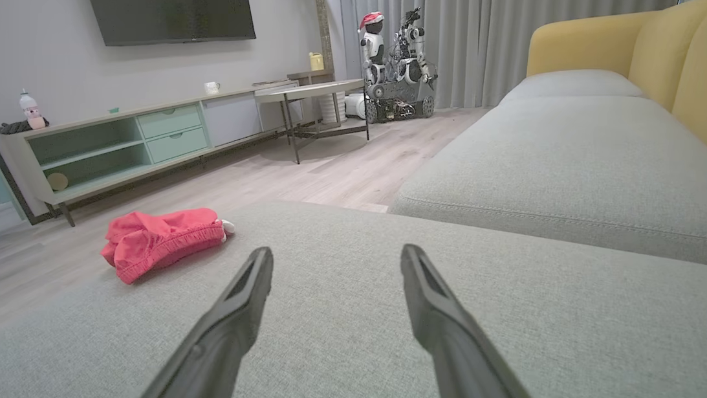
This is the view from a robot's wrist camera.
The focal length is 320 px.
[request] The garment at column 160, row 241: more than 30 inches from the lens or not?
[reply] No
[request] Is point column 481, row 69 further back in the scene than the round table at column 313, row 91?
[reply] Yes
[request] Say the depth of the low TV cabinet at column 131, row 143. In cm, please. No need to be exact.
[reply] 182
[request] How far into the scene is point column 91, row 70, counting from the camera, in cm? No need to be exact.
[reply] 184
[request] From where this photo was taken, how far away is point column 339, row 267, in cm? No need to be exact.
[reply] 32
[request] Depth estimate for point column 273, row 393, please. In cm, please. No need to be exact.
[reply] 20
